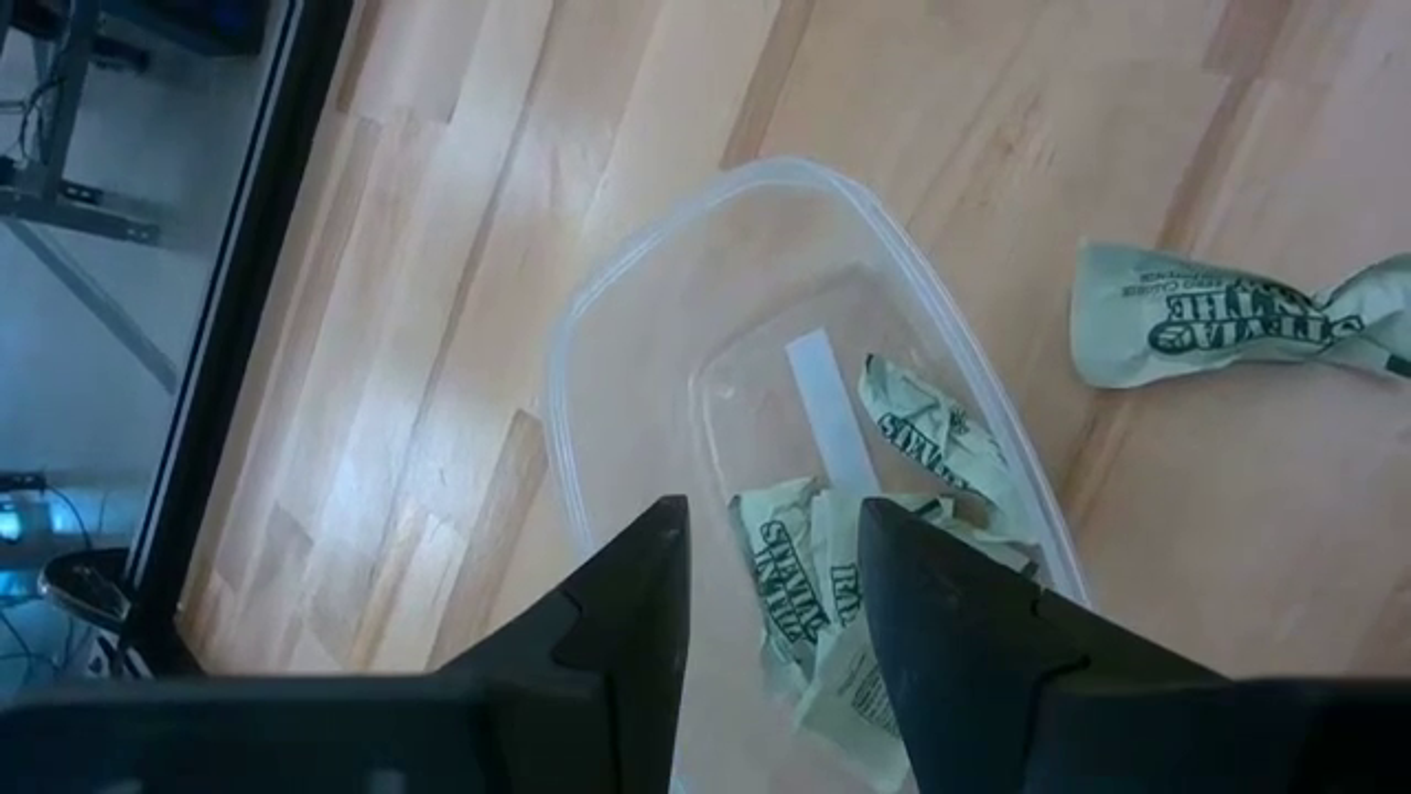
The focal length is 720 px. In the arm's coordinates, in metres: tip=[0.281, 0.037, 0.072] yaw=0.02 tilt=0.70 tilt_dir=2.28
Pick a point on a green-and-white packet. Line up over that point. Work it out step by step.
Green-and-white packet: at (1173, 318)
Where the gripper would land: (899, 527)
Gap right in the image ≈ 0.060 m
Gap up in the image ≈ 0.039 m
Image right, in the arm's axes = (cos(yaw), sin(yaw)) = (cos(0.02), sin(0.02)) = (1.000, 0.020)
Image up, in the arm's axes = (-sin(yaw), cos(yaw)) = (-0.020, 1.000)
Move = gap right × image right + gap up × image up = 0.060 × (1.000, 0.020) + 0.039 × (-0.020, 1.000) = (0.059, 0.040) m
Goal = tip + move = (0.281, 0.037) + (0.059, 0.040) = (0.340, 0.077) m
Distance to move = √(0.059² + 0.040²) = 0.071 m
Lined up before the move (within 0.02 m)? 0.071 ≥ 0.02, so no
